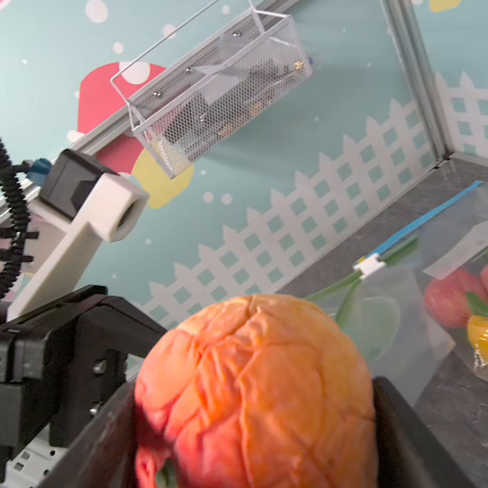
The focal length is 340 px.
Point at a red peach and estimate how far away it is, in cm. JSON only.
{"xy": [445, 296], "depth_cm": 41.8}
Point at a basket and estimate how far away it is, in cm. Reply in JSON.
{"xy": [246, 67], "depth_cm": 44.6}
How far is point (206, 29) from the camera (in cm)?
56.0
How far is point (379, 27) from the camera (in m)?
0.64
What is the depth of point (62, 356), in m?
0.17
